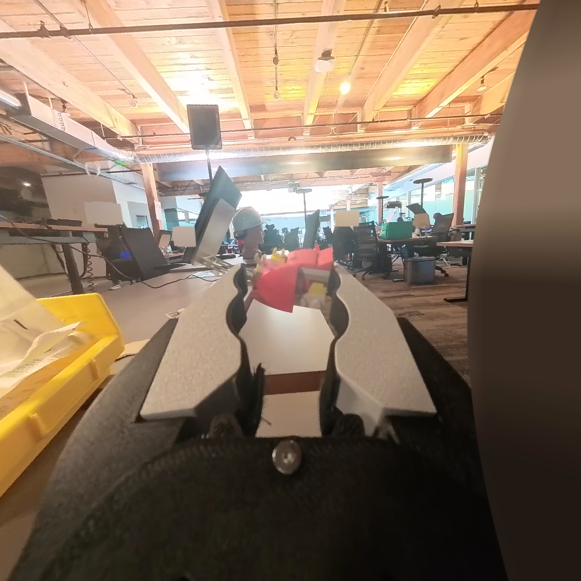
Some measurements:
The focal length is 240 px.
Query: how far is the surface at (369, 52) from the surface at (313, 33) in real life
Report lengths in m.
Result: approximately 0.965m
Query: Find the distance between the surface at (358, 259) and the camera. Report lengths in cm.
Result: approximately 493.4cm
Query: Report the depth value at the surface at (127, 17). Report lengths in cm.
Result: approximately 281.1cm
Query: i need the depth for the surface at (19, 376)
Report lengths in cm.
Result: approximately 20.6cm
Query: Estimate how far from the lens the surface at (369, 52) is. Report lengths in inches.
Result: approximately 141.7in
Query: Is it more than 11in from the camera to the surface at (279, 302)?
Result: no
